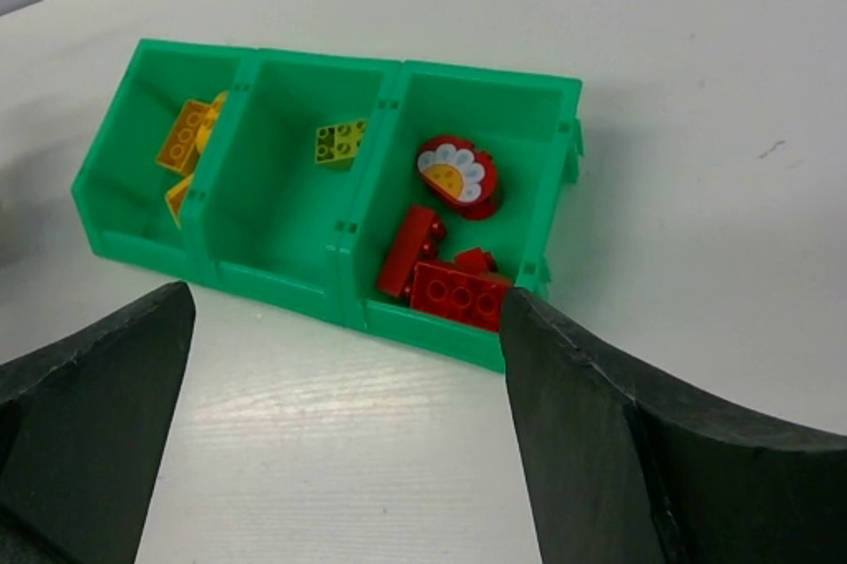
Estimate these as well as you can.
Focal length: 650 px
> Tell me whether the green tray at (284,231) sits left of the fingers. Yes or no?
yes
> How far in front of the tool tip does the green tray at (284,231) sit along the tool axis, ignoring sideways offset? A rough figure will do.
About 10 in along the axis.
